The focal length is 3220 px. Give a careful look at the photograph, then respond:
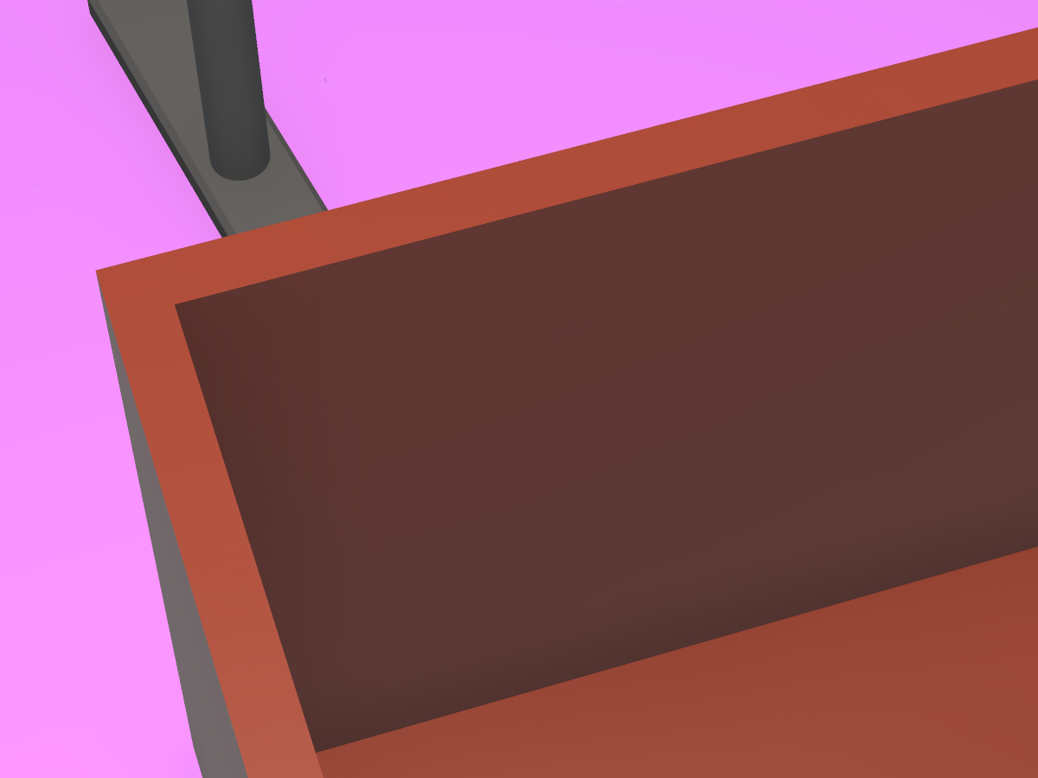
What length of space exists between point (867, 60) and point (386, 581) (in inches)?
11.10

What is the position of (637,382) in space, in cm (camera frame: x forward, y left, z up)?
(75.5, -2.8, 0.2)

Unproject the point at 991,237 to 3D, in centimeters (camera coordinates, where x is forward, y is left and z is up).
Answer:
(75.1, -11.0, 3.5)

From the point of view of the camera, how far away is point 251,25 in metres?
0.90

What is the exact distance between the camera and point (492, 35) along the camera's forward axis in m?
1.00

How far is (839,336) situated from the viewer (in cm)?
76.6

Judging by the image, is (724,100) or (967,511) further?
(724,100)

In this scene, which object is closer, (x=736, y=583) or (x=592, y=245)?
(x=592, y=245)

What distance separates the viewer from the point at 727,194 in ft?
2.31

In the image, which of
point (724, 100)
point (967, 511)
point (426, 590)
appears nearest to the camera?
point (426, 590)

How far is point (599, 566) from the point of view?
2.696 ft

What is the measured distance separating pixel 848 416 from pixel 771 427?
2.1 centimetres

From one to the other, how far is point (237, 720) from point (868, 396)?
0.23 metres

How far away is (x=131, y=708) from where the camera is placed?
0.87 metres

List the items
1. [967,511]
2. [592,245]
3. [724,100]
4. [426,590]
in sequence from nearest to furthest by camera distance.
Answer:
1. [592,245]
2. [426,590]
3. [967,511]
4. [724,100]

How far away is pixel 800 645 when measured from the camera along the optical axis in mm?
874

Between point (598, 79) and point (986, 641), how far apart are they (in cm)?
22.3

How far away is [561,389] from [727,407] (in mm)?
50

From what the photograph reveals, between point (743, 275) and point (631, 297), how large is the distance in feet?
0.09

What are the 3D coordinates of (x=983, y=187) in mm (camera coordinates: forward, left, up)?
(733, -106, 46)

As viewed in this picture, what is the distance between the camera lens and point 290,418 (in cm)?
72.2

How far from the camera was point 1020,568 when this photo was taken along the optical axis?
2.908 ft

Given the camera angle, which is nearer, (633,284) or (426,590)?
(633,284)
